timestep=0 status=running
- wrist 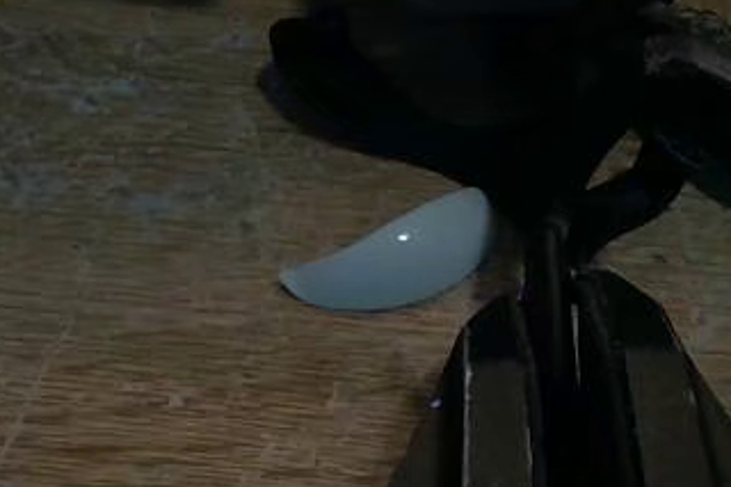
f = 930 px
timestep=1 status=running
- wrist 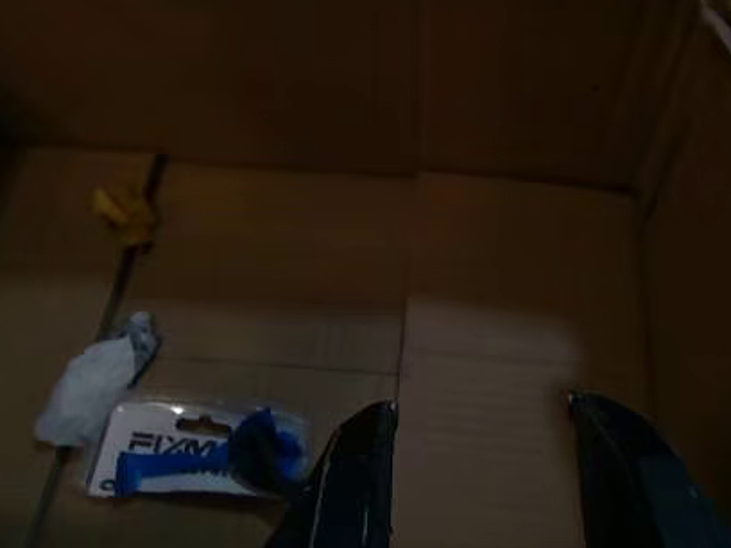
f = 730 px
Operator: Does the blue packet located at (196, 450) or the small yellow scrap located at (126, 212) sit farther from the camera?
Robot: The small yellow scrap.
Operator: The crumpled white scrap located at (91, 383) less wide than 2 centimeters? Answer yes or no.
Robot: No.
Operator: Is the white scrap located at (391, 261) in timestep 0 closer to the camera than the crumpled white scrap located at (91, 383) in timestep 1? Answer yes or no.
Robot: Yes.
